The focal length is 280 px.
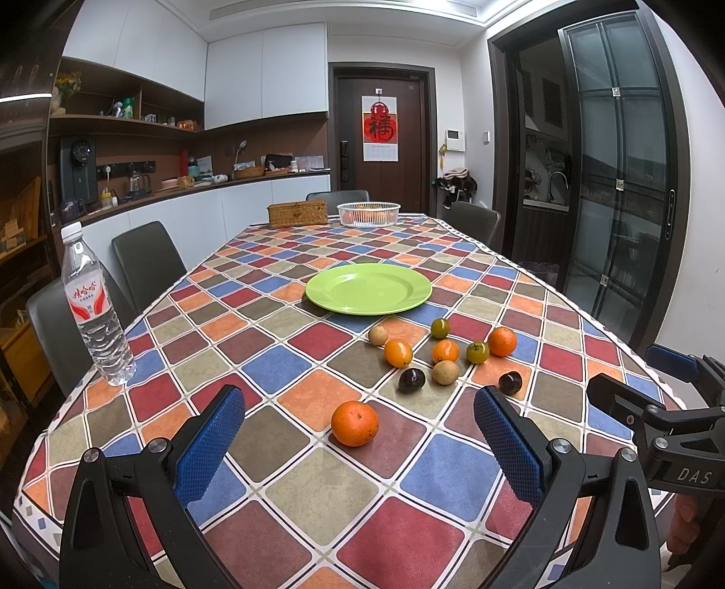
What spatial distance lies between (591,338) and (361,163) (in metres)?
2.506

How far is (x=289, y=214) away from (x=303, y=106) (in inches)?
50.39

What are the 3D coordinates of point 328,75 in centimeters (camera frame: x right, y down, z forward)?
(-24.7, -183.5, 162.1)

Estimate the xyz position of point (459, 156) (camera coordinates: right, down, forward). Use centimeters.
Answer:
(94.2, -142.2, 222.9)

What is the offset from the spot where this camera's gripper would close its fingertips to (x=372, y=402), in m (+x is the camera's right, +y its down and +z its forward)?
(0.013, 0.060, 0.141)

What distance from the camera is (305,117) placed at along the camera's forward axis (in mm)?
1842

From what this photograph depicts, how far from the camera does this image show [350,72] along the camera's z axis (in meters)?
1.900

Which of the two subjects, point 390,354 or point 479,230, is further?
point 479,230

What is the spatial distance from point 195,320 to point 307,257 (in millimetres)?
359

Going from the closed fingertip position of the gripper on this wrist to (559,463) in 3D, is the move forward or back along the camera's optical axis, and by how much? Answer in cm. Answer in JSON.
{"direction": "back", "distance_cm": 7.6}

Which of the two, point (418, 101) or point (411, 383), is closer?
point (411, 383)

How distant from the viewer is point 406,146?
233.1 centimetres

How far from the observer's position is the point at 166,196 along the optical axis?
45.58 inches

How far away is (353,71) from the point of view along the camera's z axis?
187.6 centimetres

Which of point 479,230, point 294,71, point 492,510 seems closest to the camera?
point 492,510

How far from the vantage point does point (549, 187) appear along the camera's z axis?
229.1cm

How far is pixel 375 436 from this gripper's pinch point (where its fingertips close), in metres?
0.131

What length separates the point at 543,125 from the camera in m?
1.789

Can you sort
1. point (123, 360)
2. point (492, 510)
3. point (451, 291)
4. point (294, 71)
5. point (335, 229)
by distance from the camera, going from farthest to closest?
point (294, 71) > point (335, 229) > point (451, 291) > point (123, 360) > point (492, 510)

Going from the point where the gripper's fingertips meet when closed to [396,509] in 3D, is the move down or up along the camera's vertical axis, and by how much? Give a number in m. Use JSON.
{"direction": "down", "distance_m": 0.114}

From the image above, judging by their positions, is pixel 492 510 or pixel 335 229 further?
pixel 335 229

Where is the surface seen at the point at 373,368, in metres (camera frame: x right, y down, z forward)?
(0.016, 0.070, 0.319)

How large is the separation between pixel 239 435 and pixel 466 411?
8.78 inches

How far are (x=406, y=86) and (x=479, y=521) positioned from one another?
299.2cm

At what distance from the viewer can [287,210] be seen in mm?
1099

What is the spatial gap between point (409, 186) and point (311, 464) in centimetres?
271.5

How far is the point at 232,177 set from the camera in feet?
6.786
